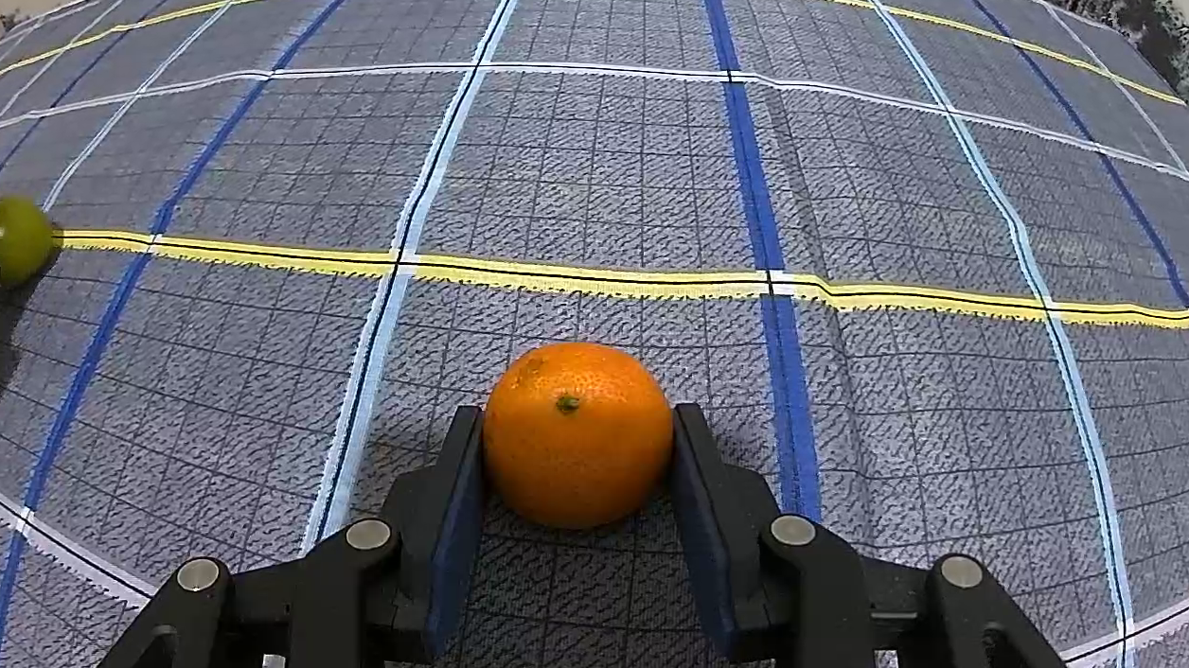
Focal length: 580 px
- Does the plaid tablecloth at x=909, y=162 or the orange at x=575, y=433 sit farther from the camera? Answer in a sentence.
- Of the plaid tablecloth at x=909, y=162 and the orange at x=575, y=433, the one farther from the camera is the plaid tablecloth.
- how wide would u say the orange at x=575, y=433 is
(Unit: centimeters) Answer in a sentence.
- The orange at x=575, y=433 measures 3.5 cm across.
